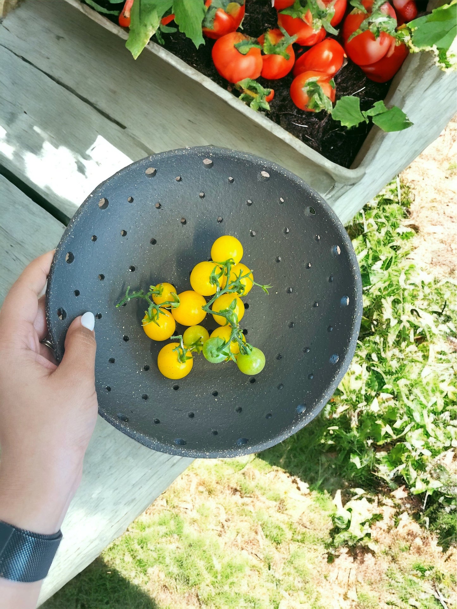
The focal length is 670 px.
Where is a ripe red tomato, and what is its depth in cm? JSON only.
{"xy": [236, 58], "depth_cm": 63.8}
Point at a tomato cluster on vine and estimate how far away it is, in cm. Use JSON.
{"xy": [195, 310], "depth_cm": 59.3}
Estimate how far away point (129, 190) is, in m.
0.586
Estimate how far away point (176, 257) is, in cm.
62.4
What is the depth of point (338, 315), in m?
0.582
